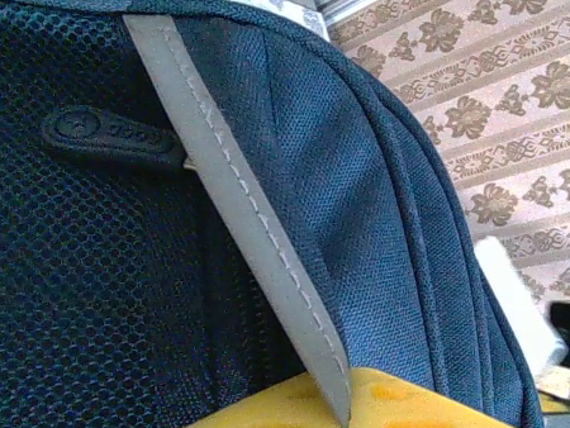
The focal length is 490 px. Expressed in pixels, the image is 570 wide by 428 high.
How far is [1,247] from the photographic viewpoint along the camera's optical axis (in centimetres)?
9.6

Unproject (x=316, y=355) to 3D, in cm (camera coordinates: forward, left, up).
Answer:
(7.6, -0.5, -2.2)

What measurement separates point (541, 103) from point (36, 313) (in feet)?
2.398

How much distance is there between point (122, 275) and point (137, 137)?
0.028m

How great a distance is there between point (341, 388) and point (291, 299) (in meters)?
0.015

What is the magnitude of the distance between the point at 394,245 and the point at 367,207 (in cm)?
1.1

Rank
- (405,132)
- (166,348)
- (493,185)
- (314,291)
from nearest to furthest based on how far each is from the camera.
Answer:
(314,291) < (166,348) < (405,132) < (493,185)

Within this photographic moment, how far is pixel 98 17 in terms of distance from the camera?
0.101 meters

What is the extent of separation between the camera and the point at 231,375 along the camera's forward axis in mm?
99

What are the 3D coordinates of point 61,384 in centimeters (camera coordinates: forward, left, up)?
(9.4, 4.0, -3.1)

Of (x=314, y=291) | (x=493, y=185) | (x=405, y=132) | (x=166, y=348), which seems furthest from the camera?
(x=493, y=185)

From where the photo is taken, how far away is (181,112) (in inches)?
3.52

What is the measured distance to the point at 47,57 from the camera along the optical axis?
101 mm

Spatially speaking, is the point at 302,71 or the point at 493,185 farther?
the point at 493,185

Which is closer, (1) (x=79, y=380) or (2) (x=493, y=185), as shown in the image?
(1) (x=79, y=380)

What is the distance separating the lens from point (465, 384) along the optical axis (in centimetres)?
11.9

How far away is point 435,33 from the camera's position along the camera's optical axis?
2.447 ft

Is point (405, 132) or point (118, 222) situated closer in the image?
point (118, 222)

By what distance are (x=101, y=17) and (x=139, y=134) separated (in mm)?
24

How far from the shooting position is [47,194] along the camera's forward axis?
10.0 centimetres

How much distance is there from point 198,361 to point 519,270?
2.398 feet

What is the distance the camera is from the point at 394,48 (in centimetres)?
78.9

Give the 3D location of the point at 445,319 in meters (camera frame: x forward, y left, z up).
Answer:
(0.123, -0.041, -0.027)
